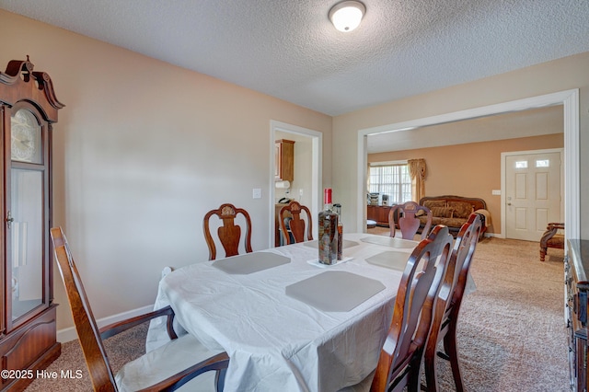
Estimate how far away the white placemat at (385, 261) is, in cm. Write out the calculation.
Edge pixels: (367, 258), (406, 263)
Physical size ≈ 26.6 cm
Size in the image = √((406 − 367)² + (263 − 258)²) = 39 px
Focal length ≈ 250 px
Distance from the camera = focal length × physical size / size in the image = 250 × 26.6 / 39 = 170.5 cm
